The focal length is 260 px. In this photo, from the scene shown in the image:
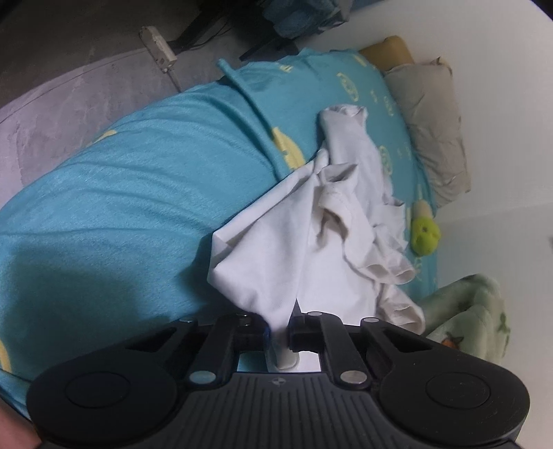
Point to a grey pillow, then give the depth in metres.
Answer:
[432, 120], 0.870 metres

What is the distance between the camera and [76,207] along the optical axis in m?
0.12

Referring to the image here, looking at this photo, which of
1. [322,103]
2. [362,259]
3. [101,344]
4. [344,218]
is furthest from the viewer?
[322,103]

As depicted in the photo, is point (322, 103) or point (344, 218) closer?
point (344, 218)

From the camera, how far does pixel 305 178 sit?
24.4 centimetres

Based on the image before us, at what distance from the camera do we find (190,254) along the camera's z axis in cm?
16.2

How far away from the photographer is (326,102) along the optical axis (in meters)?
0.38

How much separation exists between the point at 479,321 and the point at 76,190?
62.7 cm

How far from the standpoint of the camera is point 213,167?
0.19 m

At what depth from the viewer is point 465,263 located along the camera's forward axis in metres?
1.10

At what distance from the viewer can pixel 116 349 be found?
0.06 m

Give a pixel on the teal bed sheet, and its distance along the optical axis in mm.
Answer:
(120,207), 134 mm

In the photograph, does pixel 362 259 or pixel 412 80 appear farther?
pixel 412 80

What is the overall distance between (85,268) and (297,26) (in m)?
0.96

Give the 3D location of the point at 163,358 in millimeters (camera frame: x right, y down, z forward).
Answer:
(-34, 35, 65)

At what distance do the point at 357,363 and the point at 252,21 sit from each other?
1311mm

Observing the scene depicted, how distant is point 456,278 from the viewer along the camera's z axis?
3.532ft

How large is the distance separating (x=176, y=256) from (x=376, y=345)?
5.00 inches

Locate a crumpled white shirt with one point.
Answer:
[310, 241]

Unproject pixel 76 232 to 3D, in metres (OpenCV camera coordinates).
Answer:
(-0.117, -0.005, 0.114)

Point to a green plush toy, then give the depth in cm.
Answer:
(425, 235), 69.2 cm

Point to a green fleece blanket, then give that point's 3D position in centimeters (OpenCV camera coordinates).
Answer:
(477, 310), at (41.8, 14.7, 40.8)

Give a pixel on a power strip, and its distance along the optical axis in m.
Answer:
(157,44), 0.508 m
